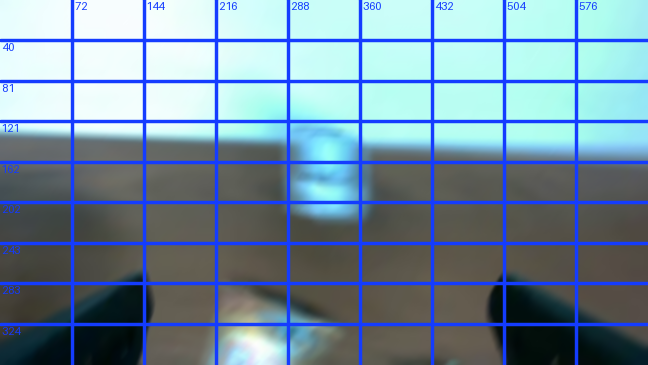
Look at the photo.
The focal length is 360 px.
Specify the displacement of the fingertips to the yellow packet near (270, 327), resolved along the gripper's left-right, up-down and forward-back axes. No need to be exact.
left: 58 mm, down: 295 mm, forward: 235 mm
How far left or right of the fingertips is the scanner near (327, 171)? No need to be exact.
right: 14 mm
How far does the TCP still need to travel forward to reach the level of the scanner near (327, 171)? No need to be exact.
400 mm
